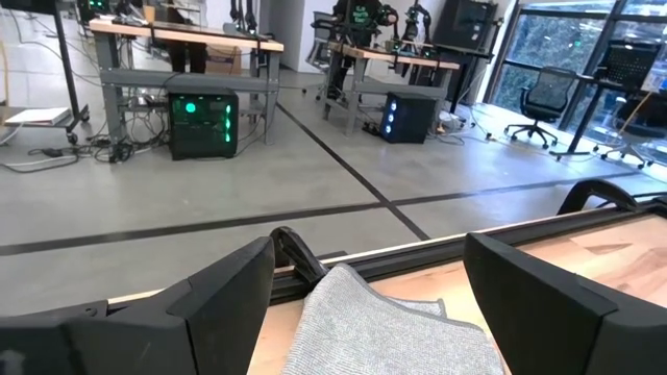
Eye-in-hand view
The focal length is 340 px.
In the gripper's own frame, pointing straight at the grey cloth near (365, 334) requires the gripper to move down.
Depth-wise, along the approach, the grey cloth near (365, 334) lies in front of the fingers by 11.0 centimetres.
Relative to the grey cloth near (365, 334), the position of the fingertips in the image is higher.
